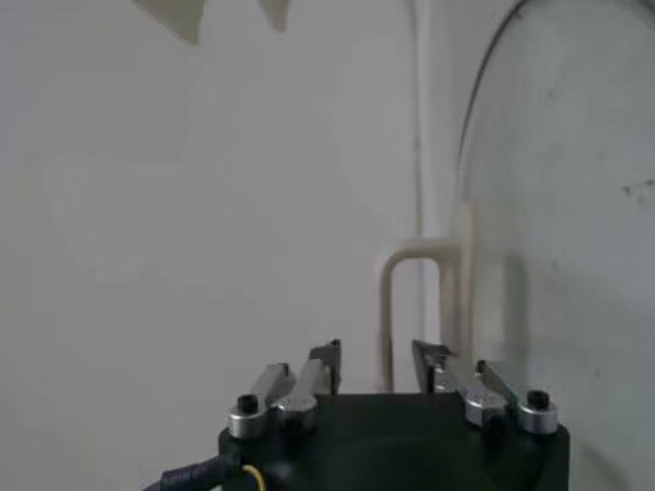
the spot at pixel column 203, row 248 camera depth: 23.9 inches.
measured depth of the spot at pixel column 359, row 220: 23.4 inches.
measured distance the spot at pixel column 66, row 367 to the spot at pixel column 140, row 450: 6.2 inches.
